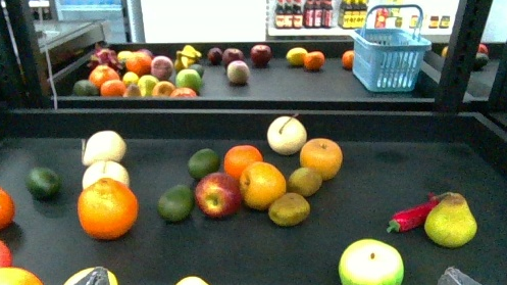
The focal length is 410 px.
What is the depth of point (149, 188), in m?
0.855
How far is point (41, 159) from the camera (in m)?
0.948
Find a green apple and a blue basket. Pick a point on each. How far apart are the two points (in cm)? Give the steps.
Green apple: pixel (370, 267), depth ~ 54.6 cm
Blue basket: pixel (388, 60), depth ~ 133.7 cm
Offset in the image plane ~ 62.3 cm
Depth offset = 133.7 - 54.6 = 79.1 cm
Total distance = sqrt(offset in the image plane**2 + depth offset**2) = sqrt(62.3**2 + 79.1**2) = 100.7 cm
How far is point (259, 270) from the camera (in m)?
0.656
